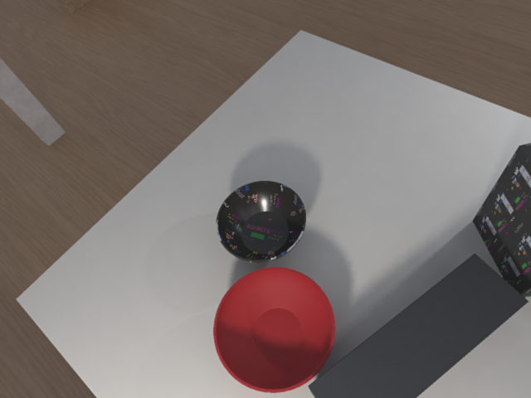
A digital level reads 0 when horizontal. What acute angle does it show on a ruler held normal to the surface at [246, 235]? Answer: 88°
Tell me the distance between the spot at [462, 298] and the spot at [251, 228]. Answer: 11.0 inches
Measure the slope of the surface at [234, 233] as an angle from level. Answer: 48°
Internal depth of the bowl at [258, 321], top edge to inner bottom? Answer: 1.6 inches
